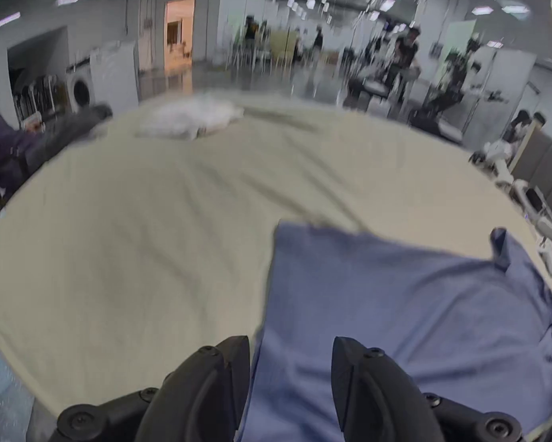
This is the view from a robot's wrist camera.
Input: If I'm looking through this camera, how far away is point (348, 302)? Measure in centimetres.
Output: 25 centimetres.
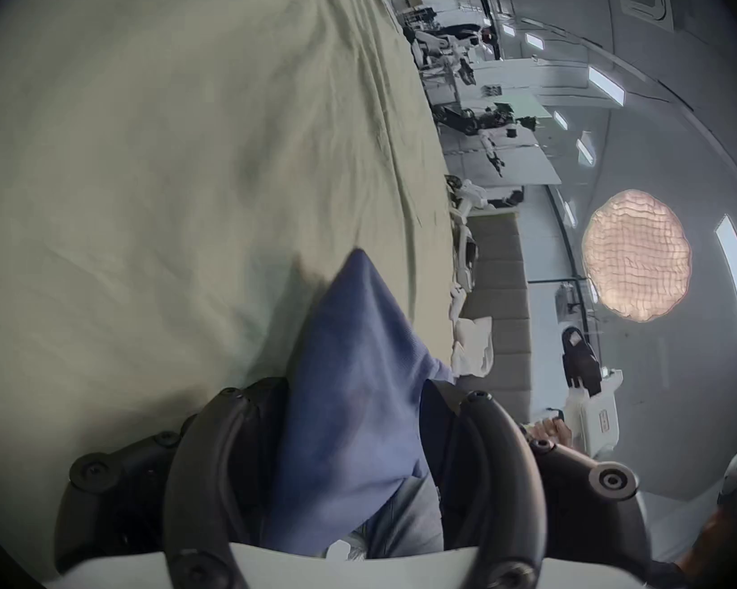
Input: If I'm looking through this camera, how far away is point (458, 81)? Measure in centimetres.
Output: 264 centimetres.
